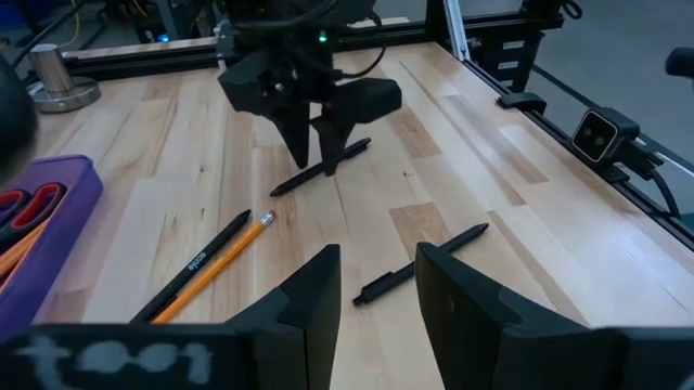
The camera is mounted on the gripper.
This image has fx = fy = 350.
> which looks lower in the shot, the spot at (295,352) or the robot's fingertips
the spot at (295,352)
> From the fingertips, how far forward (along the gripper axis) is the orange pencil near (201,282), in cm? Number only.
14.6
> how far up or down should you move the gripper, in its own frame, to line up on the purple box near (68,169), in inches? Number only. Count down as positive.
1.6
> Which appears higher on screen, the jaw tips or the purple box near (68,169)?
the purple box near (68,169)
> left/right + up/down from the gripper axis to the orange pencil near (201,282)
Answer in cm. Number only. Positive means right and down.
-13.0, 10.5
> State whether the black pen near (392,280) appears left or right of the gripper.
right
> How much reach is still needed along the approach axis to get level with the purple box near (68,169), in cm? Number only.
25.9
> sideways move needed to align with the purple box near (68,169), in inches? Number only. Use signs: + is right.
-12.2
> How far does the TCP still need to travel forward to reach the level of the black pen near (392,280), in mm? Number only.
141
